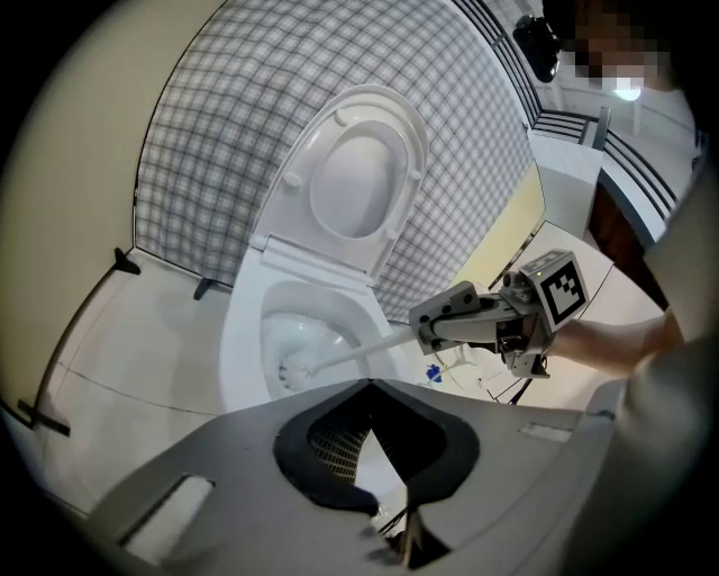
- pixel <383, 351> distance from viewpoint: 0.359 meters
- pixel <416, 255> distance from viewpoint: 0.944 meters
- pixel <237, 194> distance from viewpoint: 0.504 meters
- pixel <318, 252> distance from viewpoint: 0.438 meters
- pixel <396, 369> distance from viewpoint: 0.322 meters
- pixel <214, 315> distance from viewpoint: 0.578 meters
